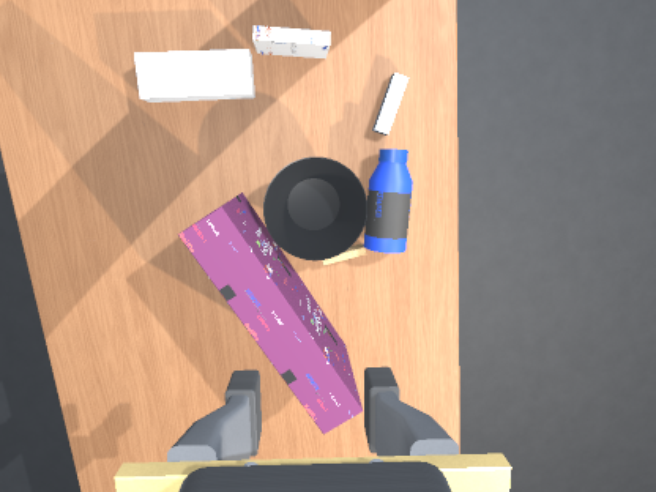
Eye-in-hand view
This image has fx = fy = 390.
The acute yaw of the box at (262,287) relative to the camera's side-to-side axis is 58 deg.
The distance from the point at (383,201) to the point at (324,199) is 0.071 metres.
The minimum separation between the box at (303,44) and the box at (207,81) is 0.006 metres.
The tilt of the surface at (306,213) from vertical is 90 deg.
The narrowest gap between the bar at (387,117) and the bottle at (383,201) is 0.016 metres.
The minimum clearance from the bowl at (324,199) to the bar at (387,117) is 0.061 metres.
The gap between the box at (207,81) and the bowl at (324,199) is 0.081 metres.
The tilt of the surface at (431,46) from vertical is 90 deg.
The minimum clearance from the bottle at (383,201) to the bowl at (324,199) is 0.013 metres.
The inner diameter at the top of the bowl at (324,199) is 0.104 metres.
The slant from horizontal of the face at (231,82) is 0 deg.
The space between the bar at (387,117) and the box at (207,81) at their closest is 0.132 metres.
